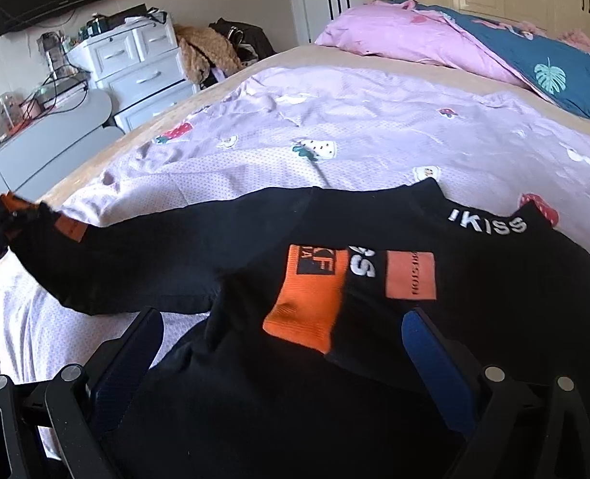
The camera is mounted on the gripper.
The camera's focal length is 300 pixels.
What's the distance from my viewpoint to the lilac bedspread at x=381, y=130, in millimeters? Roughly 415mm from the viewpoint.
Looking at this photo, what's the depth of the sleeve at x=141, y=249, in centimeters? The sleeve at x=141, y=249 sits about 27.7cm away.
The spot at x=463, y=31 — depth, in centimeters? Around 71.7cm.
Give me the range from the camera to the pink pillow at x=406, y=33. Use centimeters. I'd estimate 82.3cm.
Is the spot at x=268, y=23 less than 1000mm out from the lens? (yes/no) no
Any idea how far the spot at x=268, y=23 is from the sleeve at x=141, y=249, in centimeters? 295.6cm or so.
